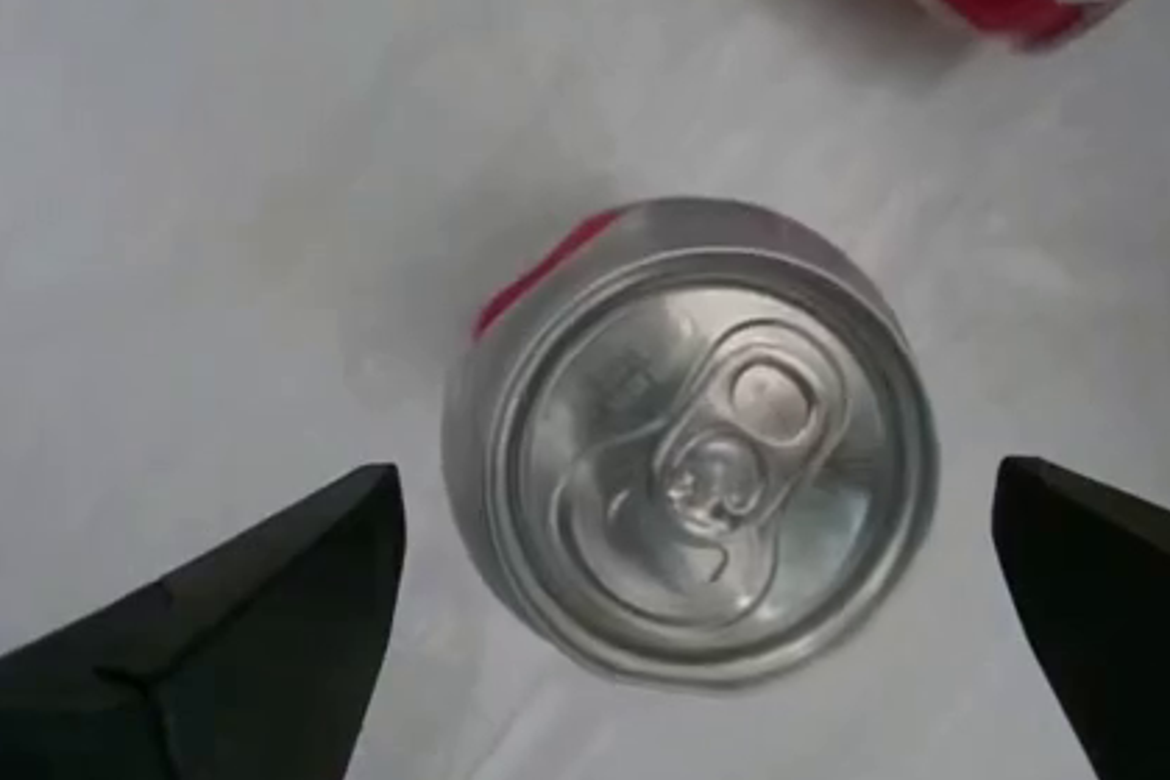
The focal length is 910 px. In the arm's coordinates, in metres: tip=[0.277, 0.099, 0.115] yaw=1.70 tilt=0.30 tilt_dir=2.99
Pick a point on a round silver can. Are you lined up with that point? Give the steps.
Round silver can: at (692, 449)
Going straight down, the gripper lands at: (697, 522)
Error right in the image ≈ -0.001 m
Error up in the image ≈ 0.009 m
Image right, in the arm's axes = (cos(yaw), sin(yaw)) = (cos(1.70), sin(1.70)) = (-0.129, 0.992)
Image up, in the arm's axes = (-sin(yaw), cos(yaw)) = (-0.992, -0.129)
Move = error right × image right + error up × image up = -0.001 × (-0.129, 0.992) + 0.009 × (-0.992, -0.129) = (-0.009, -0.002) m
New position = tip + move = (0.277, 0.099) + (-0.009, -0.002) = (0.268, 0.097) m
Distance to move = √((-0.009)² + (-0.002)²) = 0.009 m
Lined up (within 0.02 m)? 0.009 < 0.02, so yes
